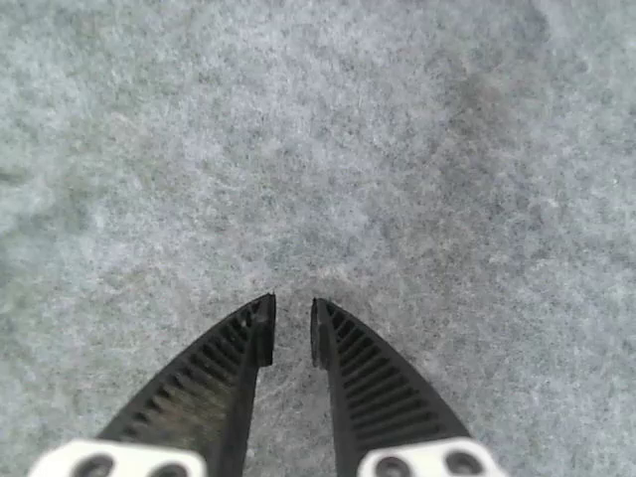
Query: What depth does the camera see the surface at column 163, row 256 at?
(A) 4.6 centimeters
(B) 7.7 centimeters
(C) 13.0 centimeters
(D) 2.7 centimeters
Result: (C)
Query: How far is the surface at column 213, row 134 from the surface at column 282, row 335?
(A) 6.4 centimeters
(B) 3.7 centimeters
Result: (A)
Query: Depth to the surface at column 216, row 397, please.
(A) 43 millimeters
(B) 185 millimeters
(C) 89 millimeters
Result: (C)
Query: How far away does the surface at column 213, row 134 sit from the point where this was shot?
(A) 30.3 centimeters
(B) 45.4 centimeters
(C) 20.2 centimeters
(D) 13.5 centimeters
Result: (D)
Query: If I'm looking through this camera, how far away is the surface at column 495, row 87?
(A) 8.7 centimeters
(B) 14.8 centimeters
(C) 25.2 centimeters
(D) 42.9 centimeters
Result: (B)
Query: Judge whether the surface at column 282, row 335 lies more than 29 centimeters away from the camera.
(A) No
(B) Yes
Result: (A)
